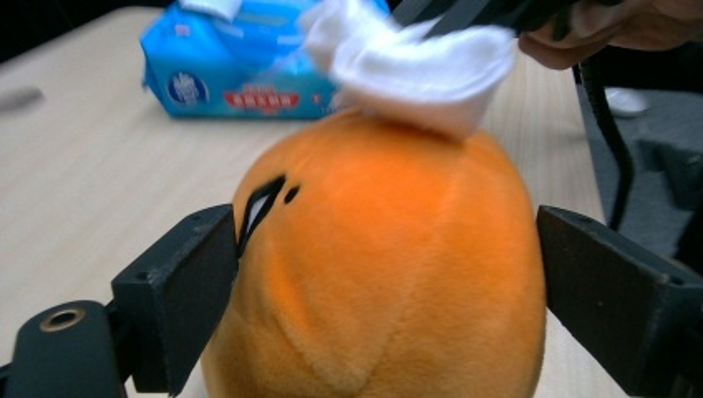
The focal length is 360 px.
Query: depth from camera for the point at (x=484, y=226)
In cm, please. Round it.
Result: Maybe 7 centimeters.
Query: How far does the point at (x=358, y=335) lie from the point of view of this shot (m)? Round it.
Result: It's about 0.06 meters away.
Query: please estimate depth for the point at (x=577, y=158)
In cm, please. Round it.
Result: It's roughly 25 centimeters from the lens.
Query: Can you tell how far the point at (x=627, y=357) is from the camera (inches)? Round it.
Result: Approximately 3 inches.
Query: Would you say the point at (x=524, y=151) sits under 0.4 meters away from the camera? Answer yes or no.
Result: Yes
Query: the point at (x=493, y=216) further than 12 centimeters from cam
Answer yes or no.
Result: No
